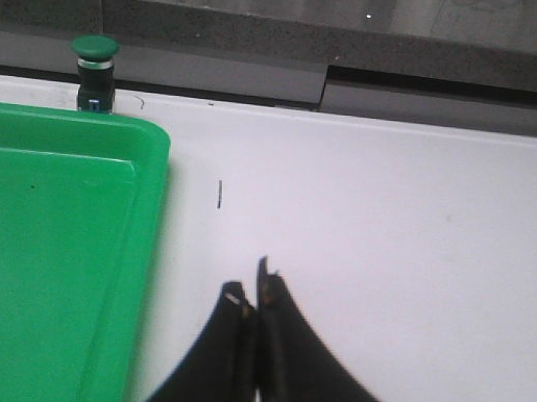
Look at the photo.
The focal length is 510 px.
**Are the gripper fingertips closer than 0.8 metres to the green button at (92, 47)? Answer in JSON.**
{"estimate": true}

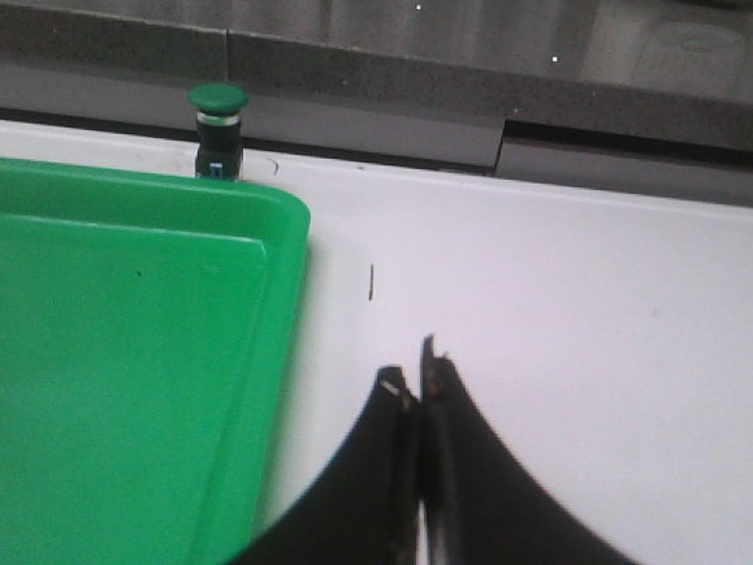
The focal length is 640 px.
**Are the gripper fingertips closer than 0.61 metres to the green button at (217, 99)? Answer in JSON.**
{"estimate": true}

